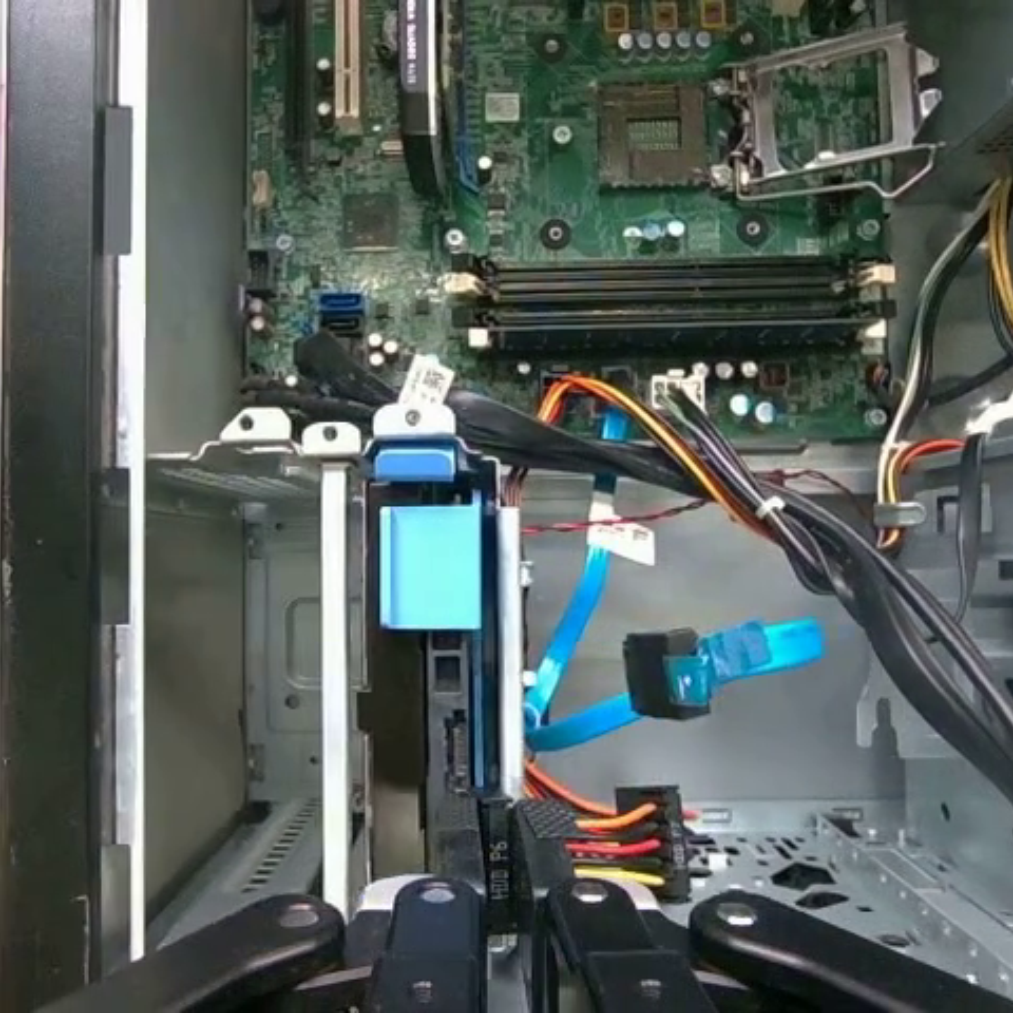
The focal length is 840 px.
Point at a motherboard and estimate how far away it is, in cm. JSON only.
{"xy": [494, 190], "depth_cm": 32.3}
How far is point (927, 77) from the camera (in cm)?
29.0
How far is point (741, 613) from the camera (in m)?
0.330
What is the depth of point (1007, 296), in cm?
28.6
